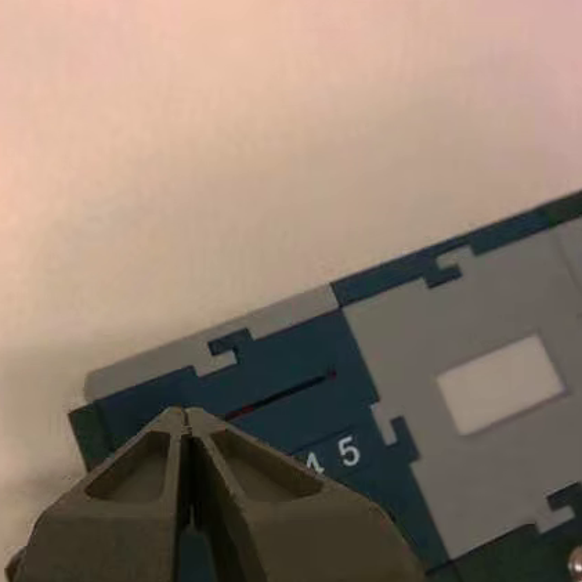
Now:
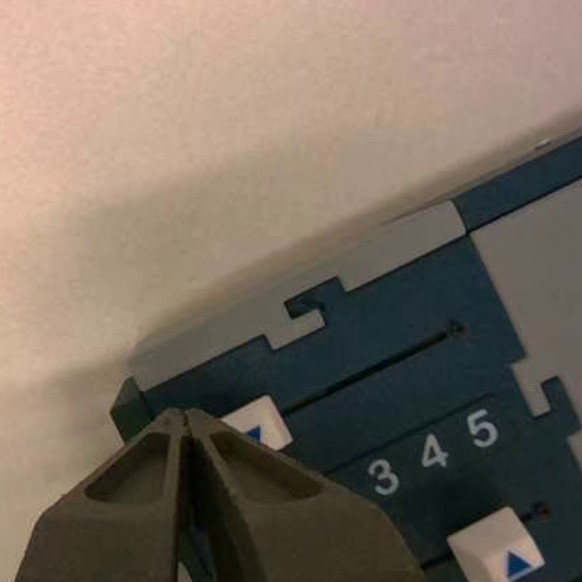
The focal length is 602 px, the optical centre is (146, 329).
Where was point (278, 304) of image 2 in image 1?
[203, 344]
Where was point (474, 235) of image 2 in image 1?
[345, 309]
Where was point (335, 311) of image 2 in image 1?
[245, 353]
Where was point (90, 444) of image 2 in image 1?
[34, 479]
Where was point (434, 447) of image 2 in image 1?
[314, 463]
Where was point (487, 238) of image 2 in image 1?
[353, 312]
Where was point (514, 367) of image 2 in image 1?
[372, 407]
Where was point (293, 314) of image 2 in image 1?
[214, 352]
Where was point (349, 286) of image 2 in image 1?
[255, 336]
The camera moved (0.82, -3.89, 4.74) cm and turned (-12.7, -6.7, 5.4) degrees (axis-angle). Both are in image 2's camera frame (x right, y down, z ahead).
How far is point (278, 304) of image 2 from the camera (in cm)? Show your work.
Same point in image 1: (203, 344)
Lens distortion: small
Corrected for the turn = (203, 344) rotated by (12.7, 6.7, -5.4) degrees = (272, 199)
Shift in y = 199 - 304 = -105 px
Pixels from centre = 199 - 329 = -130 px
Depth = (focal length × move down - pixels from centre × move ahead) / shift = (602 × (-3.89) - (-130) × 4.74) / (-105) = (-2341.78 - (-616.2)) / (-105) = -1725.58 / (-105) = 16.4 cm
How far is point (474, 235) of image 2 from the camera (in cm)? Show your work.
Same point in image 1: (345, 309)
Lens distortion: small
Corrected for the turn = (345, 309) rotated by (12.7, 6.7, -5.4) degrees = (426, 144)
Shift in y = 144 - 235 = -91 px
Pixels from centre = 144 - 329 = -185 px
Depth = (focal length × move down - pixels from centre × move ahead) / shift = (602 × (-3.89) - (-185) × 4.74) / (-91) = (-2341.78 - (-876.9)) / (-91) = -1464.88 / (-91) = 16.1 cm
